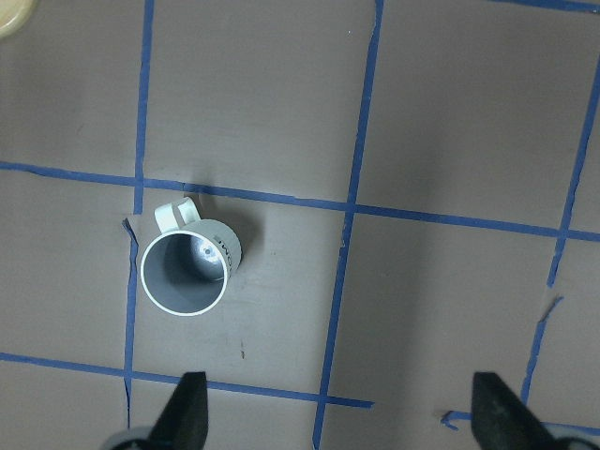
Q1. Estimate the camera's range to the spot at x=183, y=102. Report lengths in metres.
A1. 0.475 m

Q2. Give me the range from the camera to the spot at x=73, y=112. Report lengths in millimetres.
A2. 479 mm

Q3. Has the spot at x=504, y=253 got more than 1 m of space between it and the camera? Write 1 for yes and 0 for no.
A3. 0

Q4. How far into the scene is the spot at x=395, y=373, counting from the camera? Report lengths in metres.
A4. 0.524 m

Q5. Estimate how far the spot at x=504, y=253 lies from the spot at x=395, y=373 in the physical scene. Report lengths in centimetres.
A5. 19.1 cm

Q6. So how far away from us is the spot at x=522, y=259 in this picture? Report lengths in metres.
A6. 0.496 m

